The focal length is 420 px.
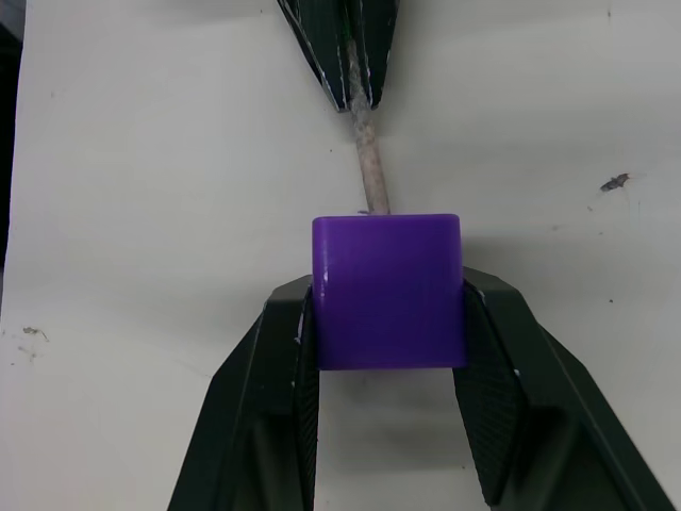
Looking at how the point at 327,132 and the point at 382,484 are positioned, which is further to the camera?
the point at 327,132

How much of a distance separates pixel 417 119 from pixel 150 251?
79mm

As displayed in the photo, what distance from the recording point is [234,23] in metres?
0.120

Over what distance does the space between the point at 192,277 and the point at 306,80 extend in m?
0.061

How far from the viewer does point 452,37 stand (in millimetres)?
112

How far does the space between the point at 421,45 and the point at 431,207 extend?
0.149 ft

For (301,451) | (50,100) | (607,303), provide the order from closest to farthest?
(301,451) → (607,303) → (50,100)

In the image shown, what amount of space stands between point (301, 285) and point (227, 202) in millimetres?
37

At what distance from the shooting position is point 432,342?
0.077 m

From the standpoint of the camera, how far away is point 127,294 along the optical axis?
0.360 feet

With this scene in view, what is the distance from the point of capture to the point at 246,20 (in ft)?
0.392

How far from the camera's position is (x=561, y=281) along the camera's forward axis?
0.100 meters

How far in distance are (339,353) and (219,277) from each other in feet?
0.147

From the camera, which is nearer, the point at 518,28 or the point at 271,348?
the point at 271,348

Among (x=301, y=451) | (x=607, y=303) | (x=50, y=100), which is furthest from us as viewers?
(x=50, y=100)

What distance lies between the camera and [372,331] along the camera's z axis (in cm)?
7.7

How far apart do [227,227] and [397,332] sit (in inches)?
2.20

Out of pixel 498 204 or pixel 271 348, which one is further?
pixel 498 204

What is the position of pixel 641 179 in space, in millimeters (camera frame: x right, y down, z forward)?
(75, -18, 103)

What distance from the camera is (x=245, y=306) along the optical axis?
4.15 inches

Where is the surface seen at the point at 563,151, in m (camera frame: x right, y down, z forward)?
(0.057, -0.026, 0.105)

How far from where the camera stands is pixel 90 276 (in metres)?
0.112

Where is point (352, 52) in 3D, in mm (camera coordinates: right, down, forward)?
(3, -48, 99)
